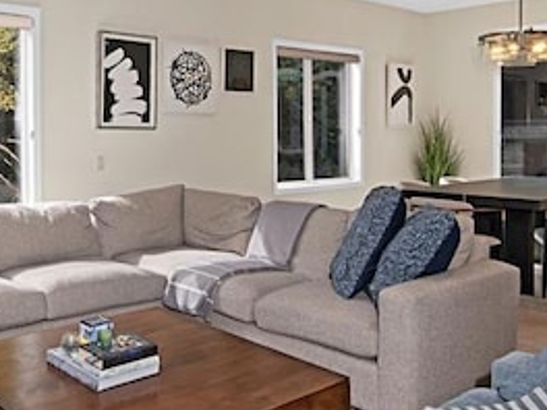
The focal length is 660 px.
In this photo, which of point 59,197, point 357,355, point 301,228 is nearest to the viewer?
point 357,355

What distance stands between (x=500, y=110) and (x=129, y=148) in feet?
16.1

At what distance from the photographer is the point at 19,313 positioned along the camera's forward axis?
319 centimetres

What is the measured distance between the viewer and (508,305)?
11.5 feet

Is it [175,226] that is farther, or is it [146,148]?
[146,148]

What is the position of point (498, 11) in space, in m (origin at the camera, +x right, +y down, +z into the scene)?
(2.50, -2.26, 8.26)

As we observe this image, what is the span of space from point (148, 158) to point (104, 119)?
1.93 feet

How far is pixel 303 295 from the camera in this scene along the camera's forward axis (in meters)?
3.43

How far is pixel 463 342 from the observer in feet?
10.5

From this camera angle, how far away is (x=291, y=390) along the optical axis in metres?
2.32

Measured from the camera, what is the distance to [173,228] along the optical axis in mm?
4613

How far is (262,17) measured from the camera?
6.50 m

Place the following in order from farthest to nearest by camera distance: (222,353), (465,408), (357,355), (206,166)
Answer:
1. (206,166)
2. (357,355)
3. (222,353)
4. (465,408)

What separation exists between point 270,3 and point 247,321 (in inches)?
157

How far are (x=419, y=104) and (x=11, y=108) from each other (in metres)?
5.50

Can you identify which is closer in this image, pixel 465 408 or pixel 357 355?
pixel 465 408

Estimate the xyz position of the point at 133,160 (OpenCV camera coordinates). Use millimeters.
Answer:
(-1161, -366, 5399)

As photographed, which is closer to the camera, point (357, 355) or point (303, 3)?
point (357, 355)

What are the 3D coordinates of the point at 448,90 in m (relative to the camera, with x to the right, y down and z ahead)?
(2.06, -1.44, 8.73)

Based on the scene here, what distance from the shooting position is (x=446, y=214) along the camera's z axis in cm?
326

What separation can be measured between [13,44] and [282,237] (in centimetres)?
243

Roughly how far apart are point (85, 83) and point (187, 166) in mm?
1311

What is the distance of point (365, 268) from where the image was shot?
331cm
